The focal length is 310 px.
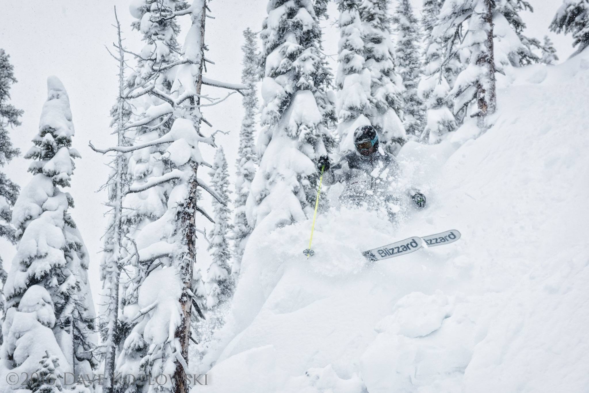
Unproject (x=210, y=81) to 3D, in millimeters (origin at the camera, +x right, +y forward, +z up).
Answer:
(-2086, 7598, 2856)

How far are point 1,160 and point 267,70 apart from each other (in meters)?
12.5

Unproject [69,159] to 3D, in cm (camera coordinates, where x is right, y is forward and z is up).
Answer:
(-790, 1076, 131)

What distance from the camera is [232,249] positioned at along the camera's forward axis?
79.6ft

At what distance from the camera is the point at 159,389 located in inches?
227

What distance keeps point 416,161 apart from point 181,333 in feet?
32.5

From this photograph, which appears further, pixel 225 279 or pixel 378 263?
pixel 225 279

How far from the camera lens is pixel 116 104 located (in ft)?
45.9

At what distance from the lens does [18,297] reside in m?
9.41

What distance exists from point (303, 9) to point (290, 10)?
0.63 meters

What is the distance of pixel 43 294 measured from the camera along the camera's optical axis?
30.8 feet

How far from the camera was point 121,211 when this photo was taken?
39.7 ft

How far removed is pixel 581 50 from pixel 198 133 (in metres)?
13.5

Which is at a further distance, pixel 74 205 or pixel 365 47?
pixel 365 47

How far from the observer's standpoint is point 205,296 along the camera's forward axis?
8672 millimetres

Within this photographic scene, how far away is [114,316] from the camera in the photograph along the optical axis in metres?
10.5

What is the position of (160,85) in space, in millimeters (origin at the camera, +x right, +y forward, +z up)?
(-5310, 12180, 4407)

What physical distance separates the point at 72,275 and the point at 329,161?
374 inches

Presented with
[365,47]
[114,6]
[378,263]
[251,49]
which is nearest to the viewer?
[378,263]

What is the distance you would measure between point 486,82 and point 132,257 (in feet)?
43.0

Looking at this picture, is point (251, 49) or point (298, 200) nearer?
point (298, 200)

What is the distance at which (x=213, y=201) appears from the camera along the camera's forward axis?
24.5 metres

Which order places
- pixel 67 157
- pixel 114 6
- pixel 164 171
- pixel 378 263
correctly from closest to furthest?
pixel 378 263 < pixel 114 6 < pixel 67 157 < pixel 164 171
